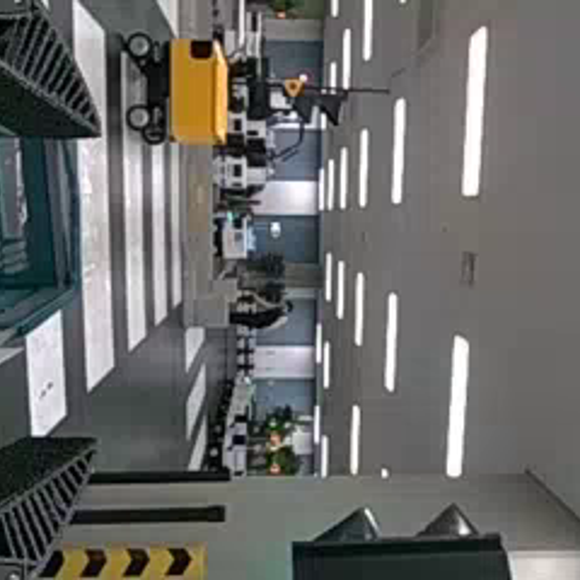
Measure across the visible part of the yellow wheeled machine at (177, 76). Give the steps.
Real size ≈ 73.5 cm
Endpoints: (177, 39), (177, 141)
Size in pixels = 141 - 39 = 102 px
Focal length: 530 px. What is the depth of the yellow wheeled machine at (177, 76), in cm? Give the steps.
Distance from the camera = focal length · real size / size in pixels = 530 · 73.5 / 102 = 381.9 cm
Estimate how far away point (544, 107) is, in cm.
308.4
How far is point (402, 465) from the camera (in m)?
6.061
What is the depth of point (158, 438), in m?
5.137
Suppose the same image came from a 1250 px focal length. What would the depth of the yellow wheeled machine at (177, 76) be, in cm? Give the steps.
Distance from the camera = focal length · real size / size in pixels = 1250 · 73.5 / 102 = 900.7 cm
